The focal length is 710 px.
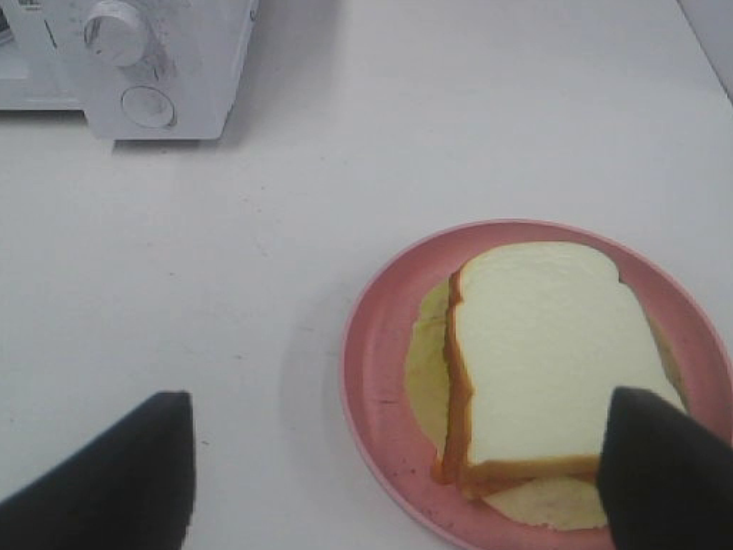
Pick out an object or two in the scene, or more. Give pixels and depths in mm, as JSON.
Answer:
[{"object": "sandwich", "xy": [542, 363], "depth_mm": 353}]

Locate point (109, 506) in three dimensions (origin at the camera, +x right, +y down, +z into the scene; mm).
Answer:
(-31, 28, 89)

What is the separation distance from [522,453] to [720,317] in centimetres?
18.8

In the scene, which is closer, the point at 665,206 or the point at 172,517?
the point at 172,517

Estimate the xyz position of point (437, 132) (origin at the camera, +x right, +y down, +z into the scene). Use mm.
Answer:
(56, -112, 553)

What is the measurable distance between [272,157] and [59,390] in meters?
0.222

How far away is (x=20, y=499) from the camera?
8.5 cm

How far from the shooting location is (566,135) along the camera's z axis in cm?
54.6

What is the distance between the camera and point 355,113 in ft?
1.876

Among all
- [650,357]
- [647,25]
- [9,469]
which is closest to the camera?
[650,357]

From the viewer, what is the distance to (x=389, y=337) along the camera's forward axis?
16.33 inches

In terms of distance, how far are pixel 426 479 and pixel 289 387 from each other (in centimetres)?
9.5

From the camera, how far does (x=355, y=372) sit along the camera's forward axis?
396mm

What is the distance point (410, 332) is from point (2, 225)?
29.7 cm

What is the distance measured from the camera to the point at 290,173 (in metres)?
0.527

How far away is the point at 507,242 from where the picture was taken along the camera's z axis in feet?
1.448

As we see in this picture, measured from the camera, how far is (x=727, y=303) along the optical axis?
438mm

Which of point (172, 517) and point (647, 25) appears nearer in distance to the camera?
point (172, 517)
